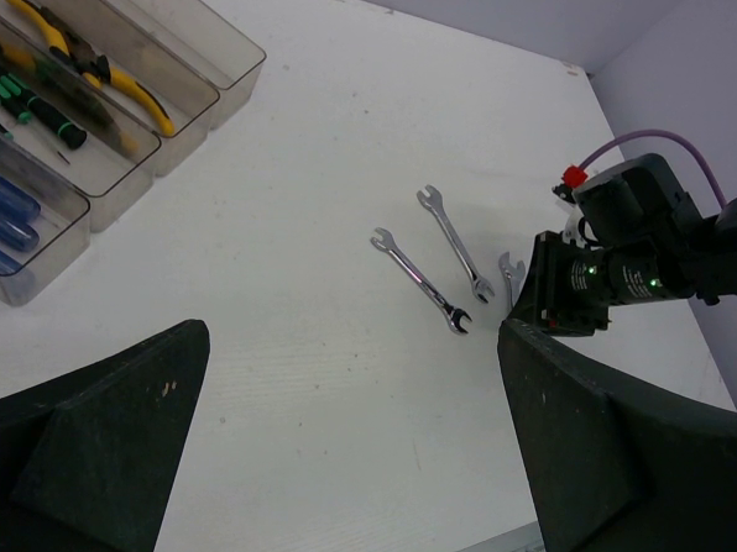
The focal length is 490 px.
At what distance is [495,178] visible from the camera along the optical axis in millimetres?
654

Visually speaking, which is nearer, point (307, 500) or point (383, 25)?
point (307, 500)

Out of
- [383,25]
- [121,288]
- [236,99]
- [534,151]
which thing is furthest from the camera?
[534,151]

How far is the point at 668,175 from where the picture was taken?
1.219ft

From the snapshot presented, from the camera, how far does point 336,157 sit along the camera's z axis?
0.540 metres

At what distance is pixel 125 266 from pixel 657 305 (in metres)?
0.708

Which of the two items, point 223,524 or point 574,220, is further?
point 574,220

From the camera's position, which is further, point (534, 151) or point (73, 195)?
point (534, 151)

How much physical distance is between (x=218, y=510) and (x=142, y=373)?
0.296 m

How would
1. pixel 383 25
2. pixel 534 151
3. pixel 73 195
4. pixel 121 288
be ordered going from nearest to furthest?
pixel 73 195 < pixel 121 288 < pixel 383 25 < pixel 534 151

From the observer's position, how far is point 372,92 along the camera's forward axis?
613 mm

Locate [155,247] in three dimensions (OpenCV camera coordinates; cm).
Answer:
(-18.1, -2.4, 40.8)

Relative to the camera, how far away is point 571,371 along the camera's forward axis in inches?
3.82

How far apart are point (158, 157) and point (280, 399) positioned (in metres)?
0.224

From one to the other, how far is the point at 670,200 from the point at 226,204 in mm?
375

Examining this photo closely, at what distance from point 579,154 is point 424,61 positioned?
301 mm

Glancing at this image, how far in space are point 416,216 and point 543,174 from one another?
0.269 meters

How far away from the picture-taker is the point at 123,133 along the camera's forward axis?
40.8 centimetres

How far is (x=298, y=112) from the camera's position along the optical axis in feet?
1.777

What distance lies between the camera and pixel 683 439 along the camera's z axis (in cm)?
6.1

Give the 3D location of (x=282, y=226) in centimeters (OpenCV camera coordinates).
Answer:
(-8.4, -4.8, 47.3)

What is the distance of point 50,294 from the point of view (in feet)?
1.178

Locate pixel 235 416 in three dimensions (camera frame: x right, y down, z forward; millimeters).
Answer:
(-106, 113, 386)
